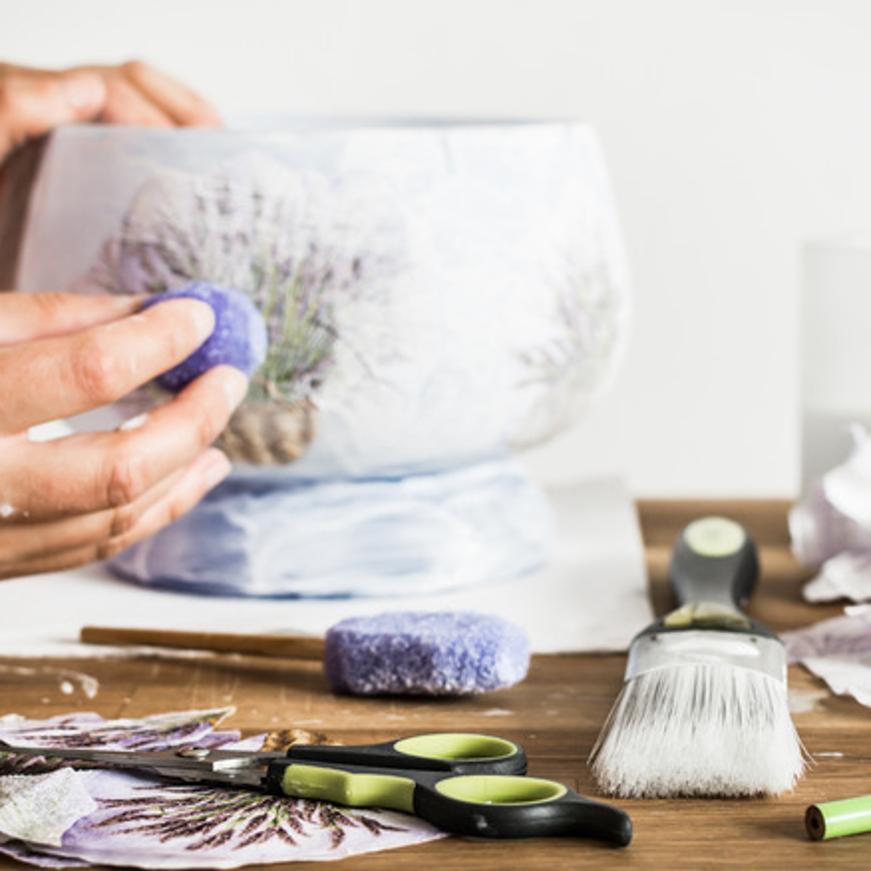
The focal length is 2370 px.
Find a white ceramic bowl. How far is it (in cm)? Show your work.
Location: (358, 281)
Edge pixels: (30, 215), (621, 329)
Apparent size = √((621 - 30)² + (329 - 215)²) = 602 px
True size ≈ 19.4 cm
Depth = focal length × true size / apparent size = 2370 × 19.4 / 602 = 76.4 cm
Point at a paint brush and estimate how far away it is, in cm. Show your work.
Location: (702, 687)
Edge pixels: (687, 794), (728, 520)
Apparent size = √((728 - 687)² + (794 - 520)²) = 277 px
True size ≈ 7.3 cm
Depth = focal length × true size / apparent size = 2370 × 7.3 / 277 = 62.5 cm
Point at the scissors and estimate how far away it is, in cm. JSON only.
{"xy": [388, 780], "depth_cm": 59.2}
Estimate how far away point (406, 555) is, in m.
0.808
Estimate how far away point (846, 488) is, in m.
0.831
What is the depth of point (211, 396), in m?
0.697
